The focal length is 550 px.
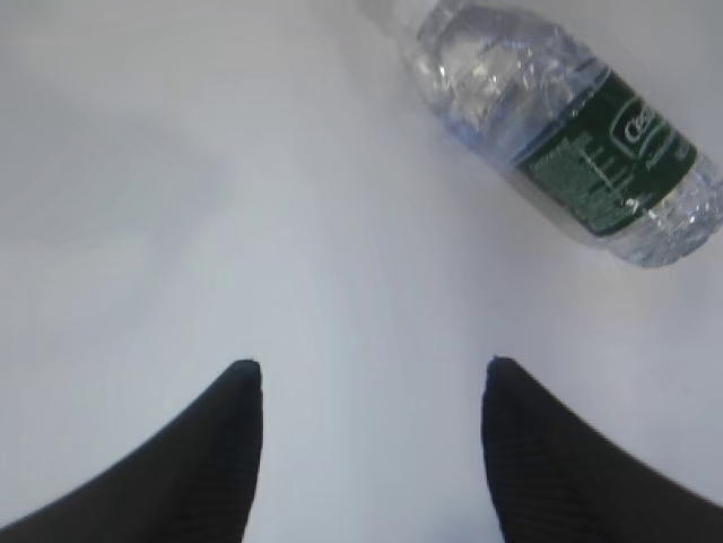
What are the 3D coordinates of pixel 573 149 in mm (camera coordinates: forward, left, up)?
(243, -92, 45)

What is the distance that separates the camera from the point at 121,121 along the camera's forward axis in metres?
0.294

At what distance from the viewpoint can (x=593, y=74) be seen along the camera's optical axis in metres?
0.240

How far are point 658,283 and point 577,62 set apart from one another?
5.12 inches

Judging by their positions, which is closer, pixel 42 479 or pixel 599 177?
pixel 599 177

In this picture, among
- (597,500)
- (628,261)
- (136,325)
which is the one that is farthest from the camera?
(136,325)

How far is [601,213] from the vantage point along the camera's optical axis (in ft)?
0.828

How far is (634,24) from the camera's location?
0.956ft

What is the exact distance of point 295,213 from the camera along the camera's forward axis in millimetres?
296

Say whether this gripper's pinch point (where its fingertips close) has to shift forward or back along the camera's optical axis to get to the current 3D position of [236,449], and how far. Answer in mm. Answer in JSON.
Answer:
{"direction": "back", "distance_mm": 21}

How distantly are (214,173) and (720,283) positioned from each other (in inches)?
10.82

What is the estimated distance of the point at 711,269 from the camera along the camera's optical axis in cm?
29.8

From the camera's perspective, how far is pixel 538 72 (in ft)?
0.796

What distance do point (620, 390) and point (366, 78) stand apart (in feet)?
0.705

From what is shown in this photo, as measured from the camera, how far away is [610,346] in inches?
11.81

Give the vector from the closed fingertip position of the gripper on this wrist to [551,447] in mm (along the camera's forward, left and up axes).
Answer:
(-37, -26, 3)

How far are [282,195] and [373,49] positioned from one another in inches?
3.53

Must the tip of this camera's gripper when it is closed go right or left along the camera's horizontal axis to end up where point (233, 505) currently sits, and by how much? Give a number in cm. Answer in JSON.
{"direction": "left", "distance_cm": 2.5}

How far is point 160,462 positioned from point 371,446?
23.9cm

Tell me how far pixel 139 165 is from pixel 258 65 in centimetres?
8.2

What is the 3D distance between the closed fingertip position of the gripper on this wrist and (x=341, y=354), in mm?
182

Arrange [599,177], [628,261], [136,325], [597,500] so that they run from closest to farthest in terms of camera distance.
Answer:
[597,500], [599,177], [628,261], [136,325]

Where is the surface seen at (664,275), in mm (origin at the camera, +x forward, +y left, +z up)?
(297, -161, -12)

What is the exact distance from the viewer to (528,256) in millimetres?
297

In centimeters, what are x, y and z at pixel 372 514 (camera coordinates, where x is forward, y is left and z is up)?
(30.6, -0.6, -14.3)

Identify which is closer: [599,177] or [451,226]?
[599,177]
